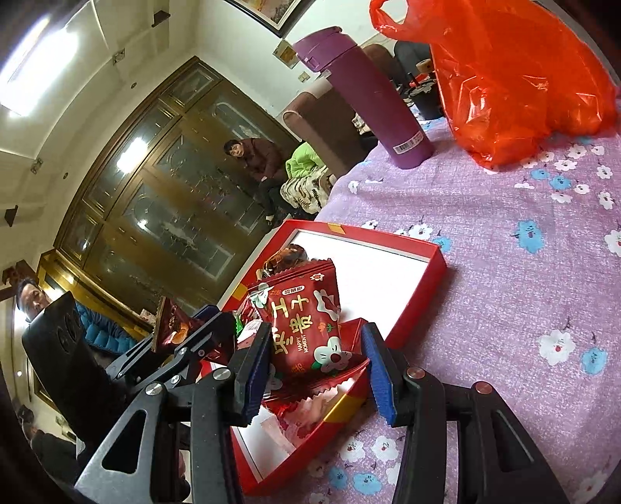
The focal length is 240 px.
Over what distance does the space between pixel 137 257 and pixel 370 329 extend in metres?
3.20

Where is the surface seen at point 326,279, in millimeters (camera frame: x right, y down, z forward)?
(5, 6, 125)

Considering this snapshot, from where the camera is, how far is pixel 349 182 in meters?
0.33

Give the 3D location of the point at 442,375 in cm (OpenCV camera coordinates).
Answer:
(8.2, 7.1, 12.9)

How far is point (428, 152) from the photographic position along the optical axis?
0.858 ft

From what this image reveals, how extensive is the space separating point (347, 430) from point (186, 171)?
312.5 centimetres

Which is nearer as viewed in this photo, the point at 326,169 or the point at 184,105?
the point at 326,169

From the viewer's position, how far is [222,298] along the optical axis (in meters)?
2.93

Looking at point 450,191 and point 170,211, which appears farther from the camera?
point 170,211

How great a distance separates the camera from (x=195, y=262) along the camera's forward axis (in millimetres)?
2769

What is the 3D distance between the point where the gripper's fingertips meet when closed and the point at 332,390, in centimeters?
6.5

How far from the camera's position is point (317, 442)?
5.48 inches

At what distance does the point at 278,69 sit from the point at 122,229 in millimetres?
2619

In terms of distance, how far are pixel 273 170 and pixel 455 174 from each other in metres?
2.28

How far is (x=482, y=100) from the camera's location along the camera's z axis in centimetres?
14.1

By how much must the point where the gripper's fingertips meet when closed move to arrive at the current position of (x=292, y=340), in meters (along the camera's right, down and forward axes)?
(-0.012, -0.003, -0.025)

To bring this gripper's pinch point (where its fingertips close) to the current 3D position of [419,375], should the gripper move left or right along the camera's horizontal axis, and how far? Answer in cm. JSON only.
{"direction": "right", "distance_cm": 3.5}

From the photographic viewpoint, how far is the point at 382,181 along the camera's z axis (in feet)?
0.97

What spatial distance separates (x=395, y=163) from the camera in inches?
11.78

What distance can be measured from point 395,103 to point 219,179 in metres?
2.95

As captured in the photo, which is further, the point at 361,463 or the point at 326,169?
the point at 326,169

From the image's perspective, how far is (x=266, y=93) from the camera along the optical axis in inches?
96.19

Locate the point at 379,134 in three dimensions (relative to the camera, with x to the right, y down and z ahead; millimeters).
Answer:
(80, -171, 266)

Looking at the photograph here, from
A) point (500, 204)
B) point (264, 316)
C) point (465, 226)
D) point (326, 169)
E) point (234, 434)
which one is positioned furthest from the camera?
point (326, 169)

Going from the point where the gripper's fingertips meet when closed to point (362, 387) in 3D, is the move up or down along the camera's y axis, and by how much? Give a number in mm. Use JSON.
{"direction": "down", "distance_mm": 45}

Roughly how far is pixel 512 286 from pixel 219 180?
3.12 meters

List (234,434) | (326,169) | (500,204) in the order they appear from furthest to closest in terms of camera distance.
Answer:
1. (326,169)
2. (234,434)
3. (500,204)
